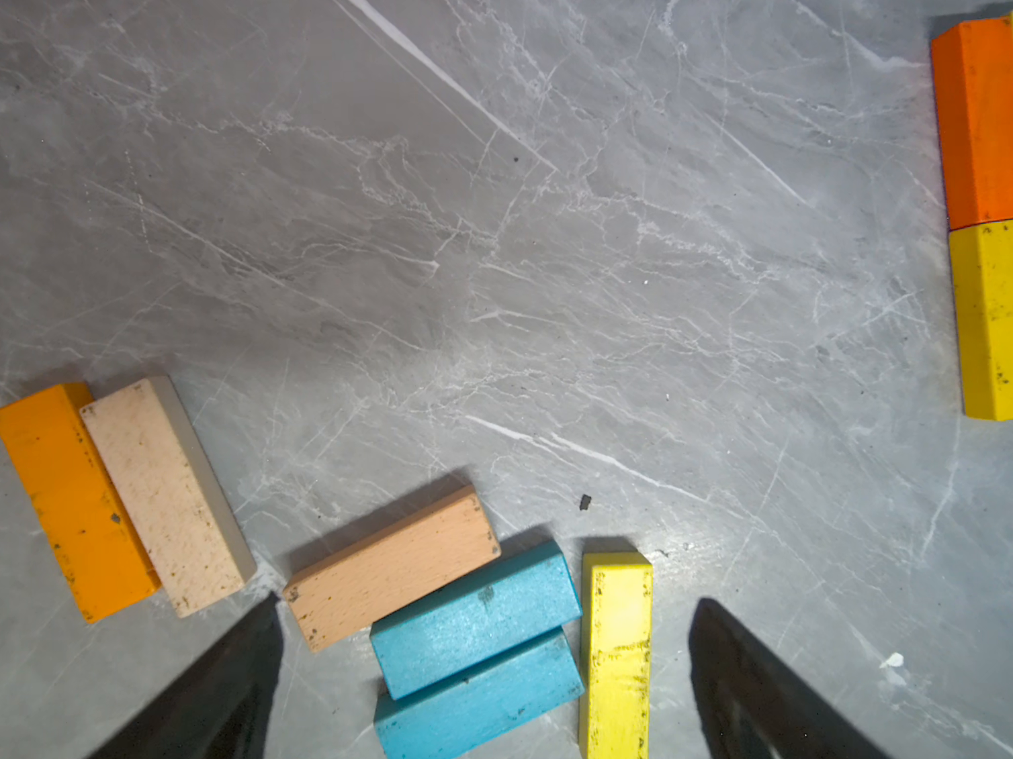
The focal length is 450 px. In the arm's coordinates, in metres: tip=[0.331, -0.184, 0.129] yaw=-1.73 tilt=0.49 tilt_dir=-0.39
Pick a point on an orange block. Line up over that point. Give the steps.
Orange block: at (84, 521)
Where the gripper would land: (462, 497)
Gap right in the image ≈ -0.150 m
Gap up in the image ≈ -0.005 m
Image right, in the arm's axes = (cos(yaw), sin(yaw)) = (cos(-1.73), sin(-1.73)) = (-0.159, -0.987)
Image up, in the arm's axes = (-sin(yaw), cos(yaw)) = (0.987, -0.159)
Move = gap right × image right + gap up × image up = -0.150 × (-0.159, -0.987) + (-0.005) × (0.987, -0.159) = (0.019, 0.149) m
Target = tip + move = (0.331, -0.184) + (0.019, 0.149) = (0.350, -0.035) m
Length of the move = √(0.019² + 0.149²) = 0.150 m
Lined up to begin with (within 0.02 m)? 0.150 ≥ 0.02, so no
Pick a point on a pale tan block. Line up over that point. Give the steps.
Pale tan block: at (138, 423)
Where the gripper would land: (462, 497)
Gap right in the image ≈ -0.129 m
Gap up in the image ≈ 0.032 m
Image right, in the arm's axes = (cos(yaw), sin(yaw)) = (cos(-1.73), sin(-1.73)) = (-0.159, -0.987)
Image up, in the arm's axes = (-sin(yaw), cos(yaw)) = (0.987, -0.159)
Move = gap right × image right + gap up × image up = -0.129 × (-0.159, -0.987) + 0.032 × (0.987, -0.159) = (0.052, 0.122) m
Target = tip + move = (0.331, -0.184) + (0.052, 0.122) = (0.383, -0.062) m
Length of the move = √(0.052² + 0.122²) = 0.133 m
Lined up to begin with (within 0.02 m)? 0.133 ≥ 0.02, so no
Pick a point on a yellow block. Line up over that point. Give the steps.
Yellow block: at (618, 574)
Where the gripper would land: (462, 497)
Gap right in the image ≈ 0.069 m
Gap up in the image ≈ -0.034 m
Image right, in the arm's axes = (cos(yaw), sin(yaw)) = (cos(-1.73), sin(-1.73)) = (-0.159, -0.987)
Image up, in the arm's axes = (-sin(yaw), cos(yaw)) = (0.987, -0.159)
Move = gap right × image right + gap up × image up = 0.069 × (-0.159, -0.987) + (-0.034) × (0.987, -0.159) = (-0.045, -0.063) m
Target = tip + move = (0.331, -0.184) + (-0.045, -0.063) = (0.286, -0.247) m
Length of the move = √((-0.045)² + (-0.063)²) = 0.077 m
Lined up to begin with (within 0.02 m)? 0.077 ≥ 0.02, so no
